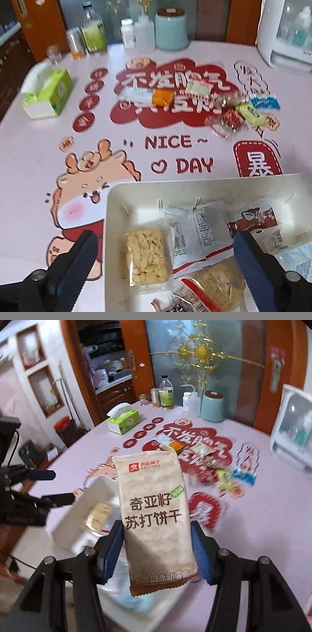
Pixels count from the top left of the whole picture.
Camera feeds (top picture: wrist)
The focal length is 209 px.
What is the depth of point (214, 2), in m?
0.518
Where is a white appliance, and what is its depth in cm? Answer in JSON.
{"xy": [297, 30], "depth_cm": 41.5}
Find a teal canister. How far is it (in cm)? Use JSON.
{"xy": [171, 28], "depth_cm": 51.6}
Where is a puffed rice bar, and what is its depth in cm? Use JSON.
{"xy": [148, 259], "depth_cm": 28.0}
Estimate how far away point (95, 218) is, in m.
0.340
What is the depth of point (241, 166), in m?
0.380
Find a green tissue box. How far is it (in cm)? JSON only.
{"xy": [46, 95], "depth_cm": 41.5}
